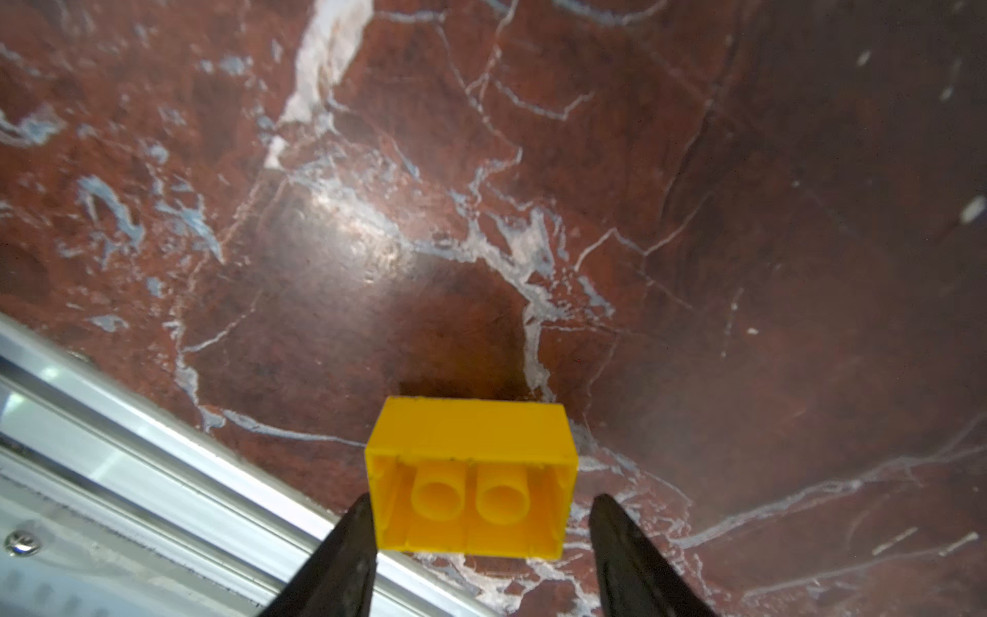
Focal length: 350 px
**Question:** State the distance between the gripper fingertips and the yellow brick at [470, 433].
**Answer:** approx 2.3cm

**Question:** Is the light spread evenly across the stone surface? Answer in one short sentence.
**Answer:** No, there is a bright glare on the left side and the right side is darker.

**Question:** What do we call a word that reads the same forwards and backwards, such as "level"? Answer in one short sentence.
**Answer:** It is called a palindrome.

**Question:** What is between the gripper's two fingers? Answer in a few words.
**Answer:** A yellow plastic toy brick

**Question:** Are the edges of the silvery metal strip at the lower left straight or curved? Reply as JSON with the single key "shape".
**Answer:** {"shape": "straight"}

